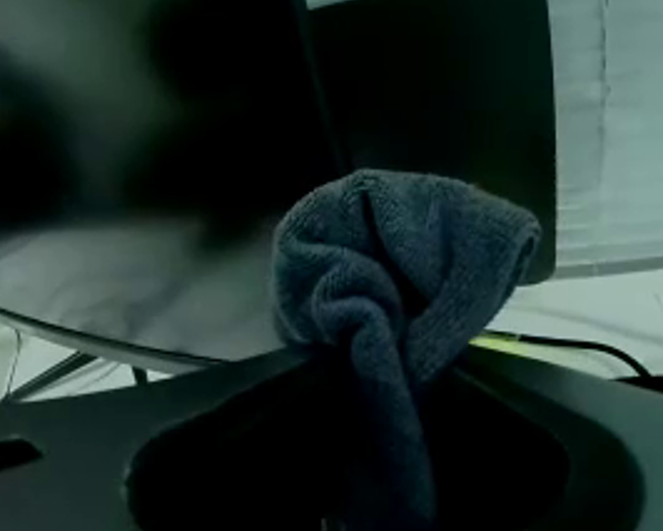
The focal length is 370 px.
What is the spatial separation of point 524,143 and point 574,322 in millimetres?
166

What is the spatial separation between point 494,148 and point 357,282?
0.568 feet

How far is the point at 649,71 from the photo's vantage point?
0.190m

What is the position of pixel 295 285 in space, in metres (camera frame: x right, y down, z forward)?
(-0.010, 0.006, 0.109)

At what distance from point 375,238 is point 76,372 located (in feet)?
1.908

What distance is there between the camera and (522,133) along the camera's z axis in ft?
0.682

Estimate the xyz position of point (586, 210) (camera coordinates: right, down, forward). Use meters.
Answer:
(0.227, -0.038, 0.289)

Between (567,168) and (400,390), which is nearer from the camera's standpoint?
(400,390)

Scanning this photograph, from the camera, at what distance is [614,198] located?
27.2 centimetres

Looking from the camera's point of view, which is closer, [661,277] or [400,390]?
[400,390]

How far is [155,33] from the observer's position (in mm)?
99

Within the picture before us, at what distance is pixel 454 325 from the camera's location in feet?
0.328

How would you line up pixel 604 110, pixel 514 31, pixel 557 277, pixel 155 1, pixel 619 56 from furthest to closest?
pixel 557 277
pixel 604 110
pixel 619 56
pixel 514 31
pixel 155 1

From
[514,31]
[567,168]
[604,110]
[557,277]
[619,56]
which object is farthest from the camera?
[557,277]

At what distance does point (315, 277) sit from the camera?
0.107 metres

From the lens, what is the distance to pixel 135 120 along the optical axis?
124mm

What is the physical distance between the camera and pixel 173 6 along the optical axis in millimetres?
91

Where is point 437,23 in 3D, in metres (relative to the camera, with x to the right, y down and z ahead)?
(0.060, -0.139, 0.181)

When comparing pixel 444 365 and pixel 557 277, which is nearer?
pixel 444 365

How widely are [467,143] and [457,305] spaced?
0.543 ft

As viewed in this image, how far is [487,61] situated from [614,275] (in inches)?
9.66

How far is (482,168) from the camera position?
0.235m

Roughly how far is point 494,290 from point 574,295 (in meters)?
0.266
